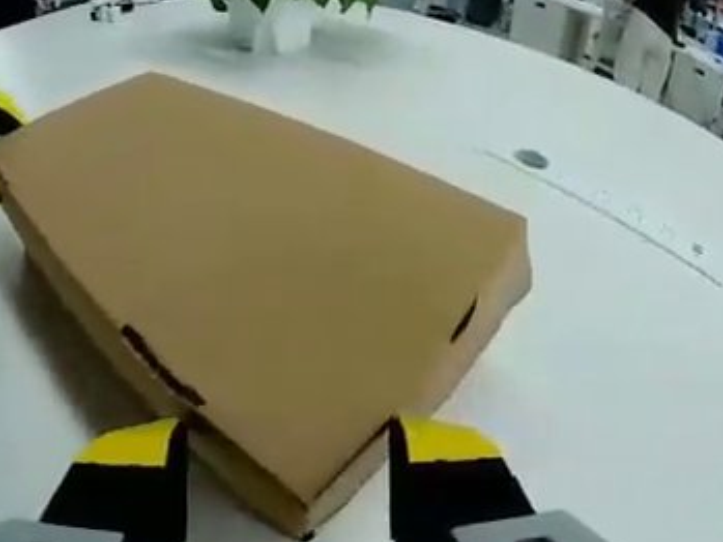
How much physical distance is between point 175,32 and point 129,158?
731 mm

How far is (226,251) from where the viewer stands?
0.151 meters

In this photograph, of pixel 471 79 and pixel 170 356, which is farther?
pixel 471 79

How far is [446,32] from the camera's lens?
844 mm

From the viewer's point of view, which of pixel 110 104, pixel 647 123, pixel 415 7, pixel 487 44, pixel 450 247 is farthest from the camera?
pixel 415 7

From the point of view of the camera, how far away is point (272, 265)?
0.147 metres

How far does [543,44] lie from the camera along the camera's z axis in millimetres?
2541

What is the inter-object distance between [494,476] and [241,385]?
0.070 metres

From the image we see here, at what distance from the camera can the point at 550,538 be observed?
59mm

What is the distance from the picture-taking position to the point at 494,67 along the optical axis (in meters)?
0.683

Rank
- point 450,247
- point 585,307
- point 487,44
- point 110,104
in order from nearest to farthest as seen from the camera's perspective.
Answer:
point 450,247, point 110,104, point 585,307, point 487,44

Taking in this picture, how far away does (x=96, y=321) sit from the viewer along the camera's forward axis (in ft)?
0.460

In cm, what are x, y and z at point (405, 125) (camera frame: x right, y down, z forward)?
(5.1, -15.8, 46.0)

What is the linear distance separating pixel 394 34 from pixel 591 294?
69.2cm

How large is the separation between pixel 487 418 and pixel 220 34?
0.798 meters

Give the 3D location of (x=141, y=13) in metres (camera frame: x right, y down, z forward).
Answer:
(-0.563, -0.688, 0.906)

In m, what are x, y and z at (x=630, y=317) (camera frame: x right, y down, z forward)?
(0.203, 0.038, 0.281)

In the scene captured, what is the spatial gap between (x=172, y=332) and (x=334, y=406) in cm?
5.4

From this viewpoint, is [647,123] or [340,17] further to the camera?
[340,17]

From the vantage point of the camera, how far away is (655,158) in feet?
1.648

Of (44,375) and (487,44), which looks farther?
(487,44)

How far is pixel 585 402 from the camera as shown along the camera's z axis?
229 mm

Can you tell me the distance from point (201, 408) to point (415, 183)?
130mm
